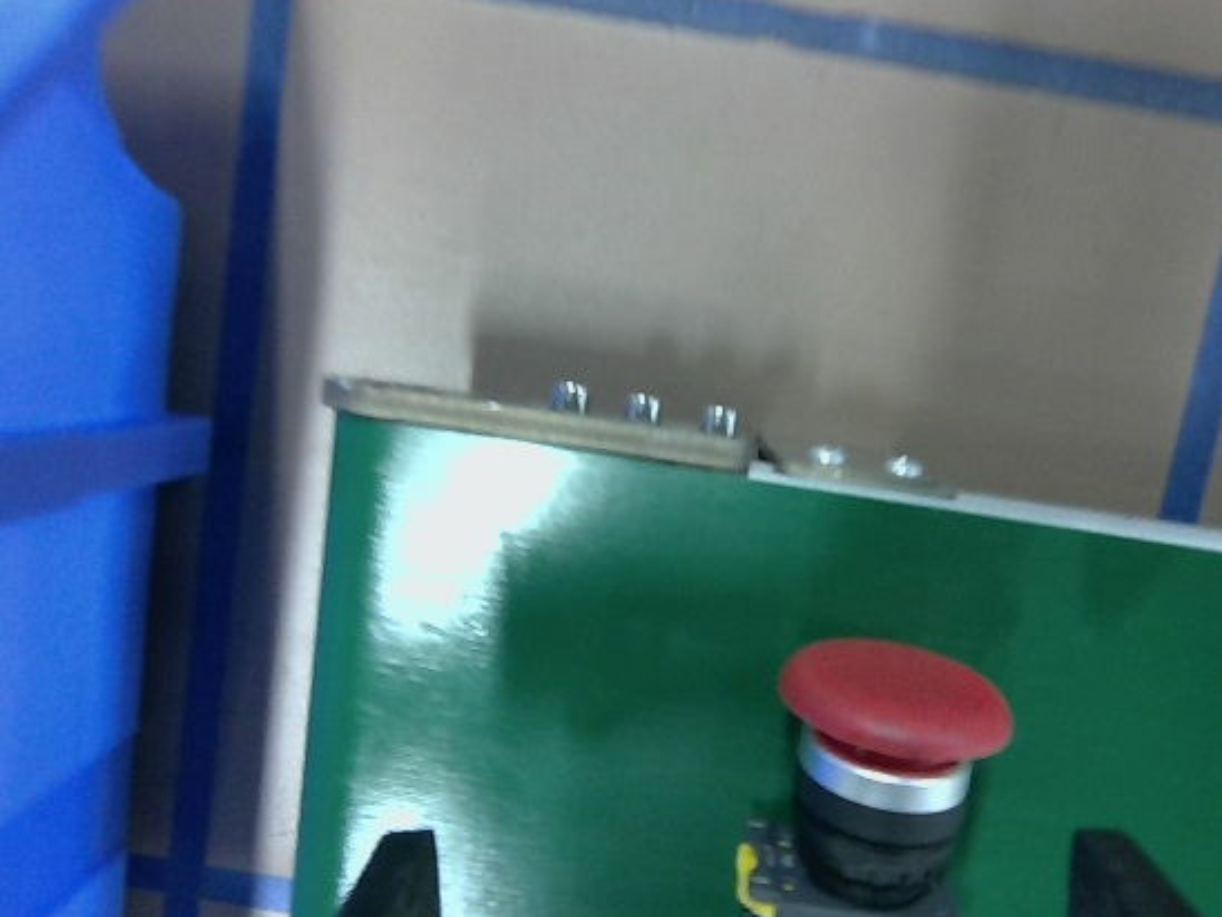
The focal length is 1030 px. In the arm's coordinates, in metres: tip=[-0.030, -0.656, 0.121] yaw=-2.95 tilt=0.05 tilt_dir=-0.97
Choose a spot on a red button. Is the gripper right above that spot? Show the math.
Red button: pixel (897, 708)
Going straight down, the gripper lands at: (754, 762)
Error right in the image ≈ 0.025 m
Error up in the image ≈ 0.014 m
Image right, in the arm's axes = (cos(yaw), sin(yaw)) = (cos(-2.95), sin(-2.95)) = (-0.982, -0.190)
Image up, in the arm's axes = (-sin(yaw), cos(yaw)) = (0.190, -0.982)
Move = error right · image right + error up · image up = 0.025 · (-0.982, -0.190) + 0.014 · (0.190, -0.982) = (-0.022, -0.018) m
Goal = tip + move = (-0.030, -0.656) + (-0.022, -0.018) = (-0.052, -0.674) m
Length of the move = √((-0.022)² + (-0.018)²) = 0.028 m
Lined up (within 0.02 m)? 0.028 ≥ 0.02, so no
